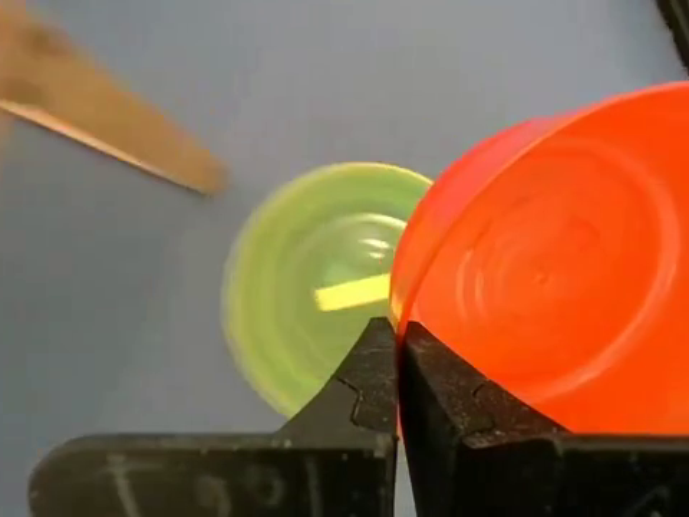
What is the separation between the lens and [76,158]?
26.6cm

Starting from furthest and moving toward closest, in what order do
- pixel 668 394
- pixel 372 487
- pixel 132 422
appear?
pixel 132 422, pixel 668 394, pixel 372 487

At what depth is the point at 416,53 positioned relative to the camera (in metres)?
0.27

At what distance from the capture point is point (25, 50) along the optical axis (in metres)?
0.11

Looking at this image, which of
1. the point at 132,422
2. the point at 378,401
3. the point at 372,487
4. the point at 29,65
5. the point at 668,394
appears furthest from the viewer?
the point at 132,422

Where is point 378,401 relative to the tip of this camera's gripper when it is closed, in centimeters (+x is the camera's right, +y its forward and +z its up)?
(-0.8, -4.1, -0.1)

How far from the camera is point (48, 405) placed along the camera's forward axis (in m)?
0.26

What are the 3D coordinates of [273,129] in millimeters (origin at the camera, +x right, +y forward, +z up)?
(-40, 266, 73)

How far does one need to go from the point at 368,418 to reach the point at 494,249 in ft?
0.28

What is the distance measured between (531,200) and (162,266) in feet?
0.67

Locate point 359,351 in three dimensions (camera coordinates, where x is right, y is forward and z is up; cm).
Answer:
(0.3, 8.6, -1.7)

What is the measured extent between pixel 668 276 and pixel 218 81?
0.24 m

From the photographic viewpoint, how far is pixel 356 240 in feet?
0.78

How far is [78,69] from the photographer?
5.10 inches

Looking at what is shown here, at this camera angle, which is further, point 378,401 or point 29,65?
point 29,65

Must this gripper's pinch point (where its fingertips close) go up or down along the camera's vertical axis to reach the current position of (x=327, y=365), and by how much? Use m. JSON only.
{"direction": "down", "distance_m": 0.036}

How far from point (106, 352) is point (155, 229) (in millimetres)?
74

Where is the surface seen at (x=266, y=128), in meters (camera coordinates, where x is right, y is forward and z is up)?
(-0.044, 0.266, 0.074)

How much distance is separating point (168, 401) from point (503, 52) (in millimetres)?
271

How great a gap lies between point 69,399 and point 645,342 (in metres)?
0.28

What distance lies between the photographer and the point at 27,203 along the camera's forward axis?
266 mm

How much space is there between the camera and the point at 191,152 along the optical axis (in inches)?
8.23

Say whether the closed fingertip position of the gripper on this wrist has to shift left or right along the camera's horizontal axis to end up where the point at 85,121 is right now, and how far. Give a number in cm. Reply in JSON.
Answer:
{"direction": "left", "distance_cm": 8.9}

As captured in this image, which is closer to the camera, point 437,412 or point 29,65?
point 437,412

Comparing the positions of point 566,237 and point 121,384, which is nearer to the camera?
point 566,237

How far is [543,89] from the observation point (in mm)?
262

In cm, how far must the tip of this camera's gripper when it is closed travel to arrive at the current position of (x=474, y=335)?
4.1
